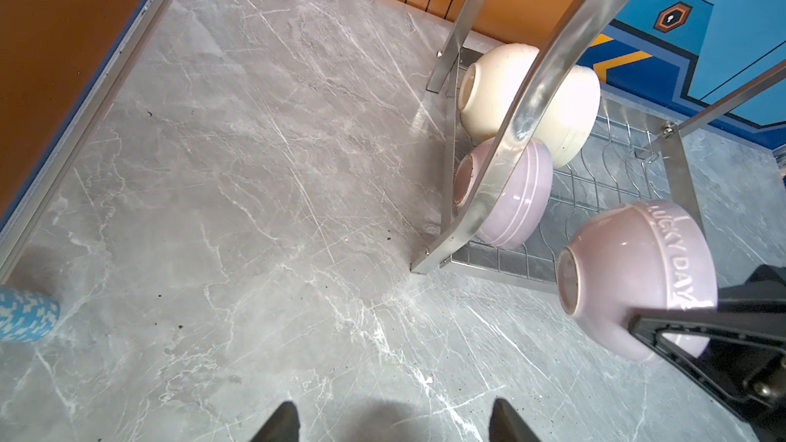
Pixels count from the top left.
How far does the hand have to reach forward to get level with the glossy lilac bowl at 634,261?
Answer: 114 mm
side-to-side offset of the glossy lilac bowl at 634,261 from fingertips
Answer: Right: 151 mm
